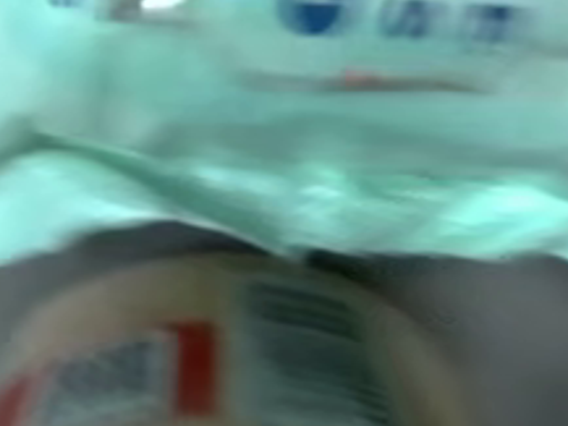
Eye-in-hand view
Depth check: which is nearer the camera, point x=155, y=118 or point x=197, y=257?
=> Point x=155, y=118
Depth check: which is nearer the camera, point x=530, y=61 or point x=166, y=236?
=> Point x=530, y=61
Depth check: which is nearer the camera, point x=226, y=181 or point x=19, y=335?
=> Point x=226, y=181
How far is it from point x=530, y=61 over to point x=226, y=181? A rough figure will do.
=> 25 mm
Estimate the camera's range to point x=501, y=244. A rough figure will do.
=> 81 mm
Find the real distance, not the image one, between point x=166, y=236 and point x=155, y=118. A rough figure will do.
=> 34 mm
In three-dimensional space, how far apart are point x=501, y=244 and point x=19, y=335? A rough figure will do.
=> 57 mm
